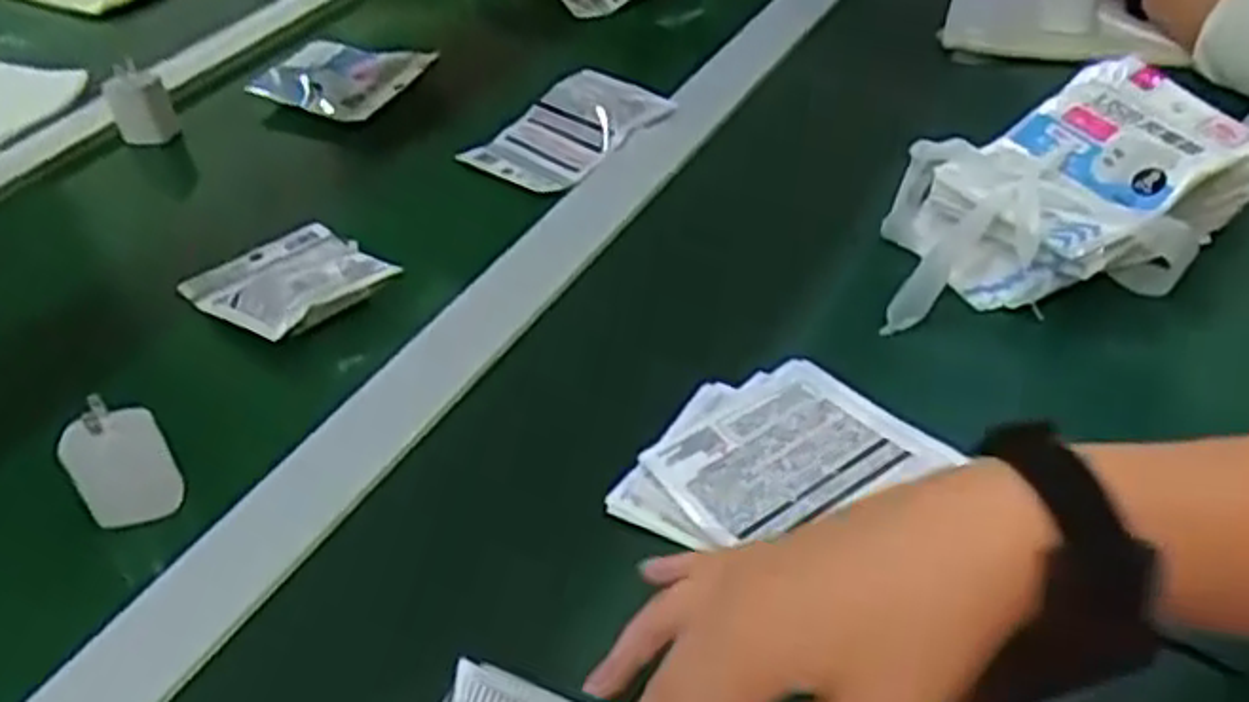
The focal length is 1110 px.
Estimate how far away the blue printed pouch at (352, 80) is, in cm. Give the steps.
Endpoints: (244, 89), (438, 54)
Actual size ~ 15.5 cm
Size in the image = sqrt((438 - 244)**2 + (89 - 54)**2) = 197 px
Distance = focal length * actual size / size in the image = 1110 * 15.5 / 197 = 87.3 cm
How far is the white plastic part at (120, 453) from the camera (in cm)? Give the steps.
Endpoints: (89, 395), (155, 521)
Actual size ~ 6.7 cm
Size in the image = sqrt((155 - 89)**2 + (521 - 395)**2) = 142 px
Distance = focal length * actual size / size in the image = 1110 * 6.7 / 142 = 52.4 cm
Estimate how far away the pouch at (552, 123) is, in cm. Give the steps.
Endpoints: (456, 159), (675, 105)
Actual size ~ 15.8 cm
Size in the image = sqrt((675 - 456)**2 + (159 - 105)**2) = 226 px
Distance = focal length * actual size / size in the image = 1110 * 15.8 / 226 = 77.6 cm
